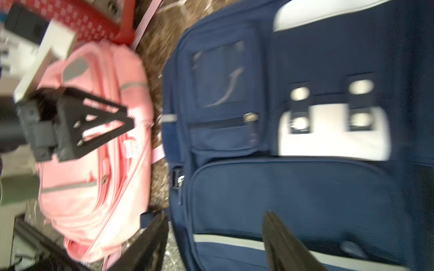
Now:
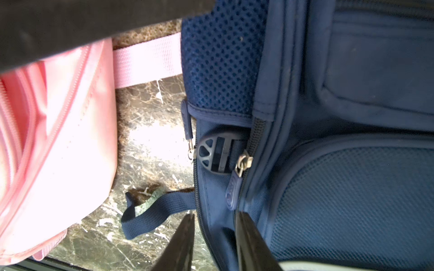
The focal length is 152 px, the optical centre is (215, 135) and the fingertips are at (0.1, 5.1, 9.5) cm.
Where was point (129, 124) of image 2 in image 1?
[155, 178]
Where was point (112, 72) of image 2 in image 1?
[150, 157]
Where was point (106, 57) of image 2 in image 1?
[148, 152]
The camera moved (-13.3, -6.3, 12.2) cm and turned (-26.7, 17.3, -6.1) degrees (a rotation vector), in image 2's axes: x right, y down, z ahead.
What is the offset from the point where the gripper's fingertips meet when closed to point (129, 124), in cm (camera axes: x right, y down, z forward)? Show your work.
Same point in image 1: (155, 178)
Lens distortion: small
With the camera's turn undone = (155, 178) rotated by (26.7, -17.3, 6.1) degrees = (92, 96)
Disparity in x = 92 - 129 = -37 px
Pixels from centre = 92 - 215 = -123 px
Depth = (focal length * move right - pixels from centre * move ahead) / disparity = (152 * (-13.3) - (-123) * 12.2) / (-37) = (-2021.6 - (-1500.6)) / (-37) = -521 / (-37) = 14.1 cm
Right of the camera = (x - centre x) * depth / focal length = (129 - 215) * 14.1 / 152 = -8.0 cm
Down from the camera = (y - centre y) * depth / focal length = (124 - 135) * 14.1 / 152 = -1.0 cm
From the fingertips = (right, down, depth) - fingertips = (-8.0, -1.0, 14.1) - (0.1, 5.1, 9.5) = (-8.1, -6.1, 4.6) cm
If I closed now, would that point be between the fingertips? no
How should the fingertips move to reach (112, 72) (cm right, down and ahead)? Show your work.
Same point in image 1: (150, 157)
Lens distortion: small
With the camera's turn undone = (150, 157) rotated by (26.7, -17.3, 6.1) degrees = (80, 68)
Disparity in x = 80 - 112 = -32 px
Pixels from centre = 80 - 215 = -135 px
Depth = (focal length * move right - pixels from centre * move ahead) / disparity = (152 * (-13.3) - (-135) * 12.2) / (-32) = (-2021.6 - (-1647)) / (-32) = -374.6 / (-32) = 11.7 cm
Right of the camera: about -8.0 cm
Down from the camera: about -4.5 cm
From the fingertips = (right, down, depth) - fingertips = (-8.0, -4.5, 11.7) - (0.1, 5.1, 9.5) = (-8.1, -9.6, 2.2) cm
If I closed now, would that point be between the fingertips? no
